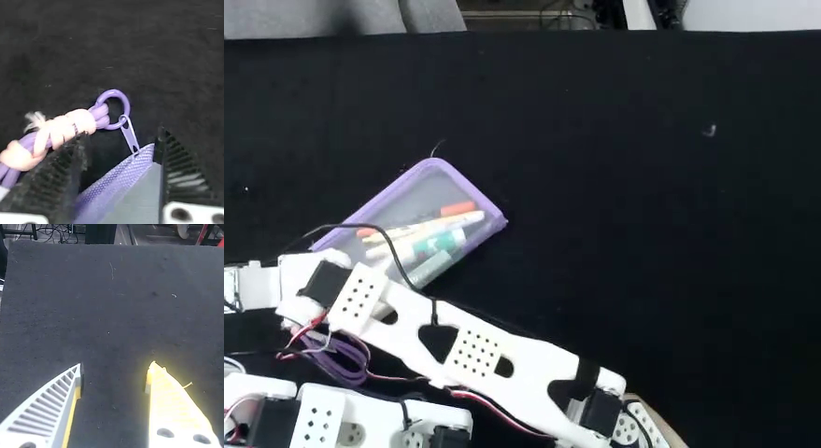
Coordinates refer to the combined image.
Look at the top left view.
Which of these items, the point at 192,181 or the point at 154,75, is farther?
the point at 154,75

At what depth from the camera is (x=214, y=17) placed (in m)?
0.171

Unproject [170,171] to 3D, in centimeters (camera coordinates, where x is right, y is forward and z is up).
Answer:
(2.5, 10.0, -2.5)

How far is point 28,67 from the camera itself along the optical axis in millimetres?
140

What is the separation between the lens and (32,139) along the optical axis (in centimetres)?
12.5

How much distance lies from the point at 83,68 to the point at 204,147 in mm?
99

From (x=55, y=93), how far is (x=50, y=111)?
0.012 meters

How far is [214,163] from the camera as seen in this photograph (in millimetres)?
170

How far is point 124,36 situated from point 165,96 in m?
0.048

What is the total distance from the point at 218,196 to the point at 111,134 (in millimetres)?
77

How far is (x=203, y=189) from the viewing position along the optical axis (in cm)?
8.9

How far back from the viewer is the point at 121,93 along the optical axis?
148 millimetres

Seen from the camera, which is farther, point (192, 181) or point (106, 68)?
point (106, 68)

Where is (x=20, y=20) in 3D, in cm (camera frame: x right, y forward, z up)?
(-5.4, 13.9, 5.4)

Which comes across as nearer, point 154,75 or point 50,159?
point 50,159

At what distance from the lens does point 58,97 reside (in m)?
0.145

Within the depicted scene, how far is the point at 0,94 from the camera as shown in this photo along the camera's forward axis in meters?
0.136
